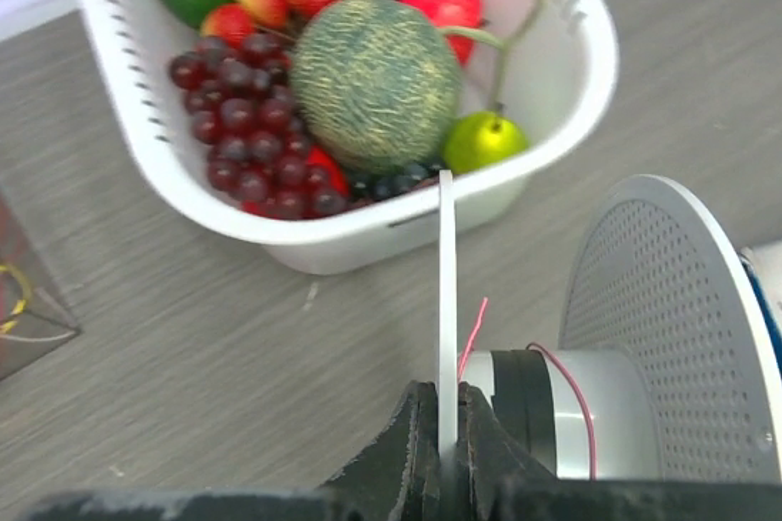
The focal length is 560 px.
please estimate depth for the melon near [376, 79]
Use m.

0.353 metres

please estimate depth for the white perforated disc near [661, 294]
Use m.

0.160 metres

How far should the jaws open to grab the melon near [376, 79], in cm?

11.4 centimetres

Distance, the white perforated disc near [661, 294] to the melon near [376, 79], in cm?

26.6 centimetres

